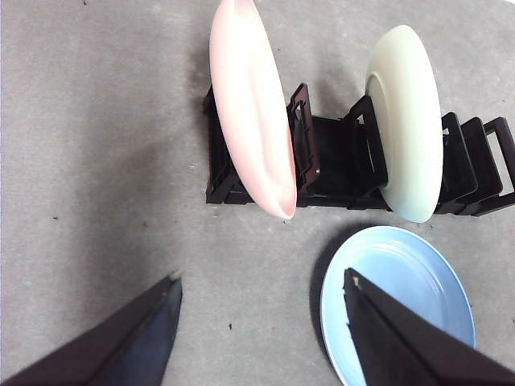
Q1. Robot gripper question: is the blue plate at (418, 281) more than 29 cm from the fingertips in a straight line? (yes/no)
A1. yes

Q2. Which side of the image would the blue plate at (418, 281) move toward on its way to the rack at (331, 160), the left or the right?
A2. left

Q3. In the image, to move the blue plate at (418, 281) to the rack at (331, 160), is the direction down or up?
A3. up

